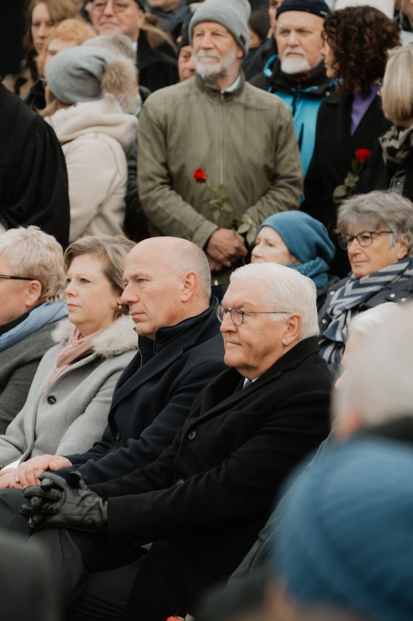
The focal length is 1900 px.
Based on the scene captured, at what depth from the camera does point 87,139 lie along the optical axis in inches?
497

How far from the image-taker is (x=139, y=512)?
22.5ft

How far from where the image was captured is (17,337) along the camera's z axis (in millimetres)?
10161

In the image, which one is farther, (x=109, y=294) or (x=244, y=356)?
(x=109, y=294)

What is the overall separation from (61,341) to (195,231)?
2203mm

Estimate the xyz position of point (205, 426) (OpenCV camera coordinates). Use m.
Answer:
(0.00, 0.43, 7.10)

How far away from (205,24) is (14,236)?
109 inches

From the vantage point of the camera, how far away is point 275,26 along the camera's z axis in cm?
1433

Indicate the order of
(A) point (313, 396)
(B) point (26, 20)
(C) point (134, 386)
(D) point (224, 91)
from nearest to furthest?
(B) point (26, 20) < (A) point (313, 396) < (C) point (134, 386) < (D) point (224, 91)

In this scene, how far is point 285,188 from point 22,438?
351 cm

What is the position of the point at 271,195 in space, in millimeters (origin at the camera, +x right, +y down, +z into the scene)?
(414, -736, 12123)

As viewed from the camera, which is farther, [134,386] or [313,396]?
[134,386]

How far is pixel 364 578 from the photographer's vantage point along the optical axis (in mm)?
2317

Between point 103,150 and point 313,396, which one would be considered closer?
point 313,396

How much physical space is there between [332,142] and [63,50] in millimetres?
2276

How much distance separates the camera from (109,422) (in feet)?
27.4

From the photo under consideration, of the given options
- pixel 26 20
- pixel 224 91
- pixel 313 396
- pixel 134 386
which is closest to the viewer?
pixel 26 20

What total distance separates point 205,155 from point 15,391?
2.89 metres

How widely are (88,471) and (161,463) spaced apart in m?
0.46

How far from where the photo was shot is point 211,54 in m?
12.3

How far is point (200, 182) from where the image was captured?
1189 cm

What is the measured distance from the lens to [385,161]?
35.4 feet

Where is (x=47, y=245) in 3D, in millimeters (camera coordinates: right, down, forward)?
(-872, -357, 10432)
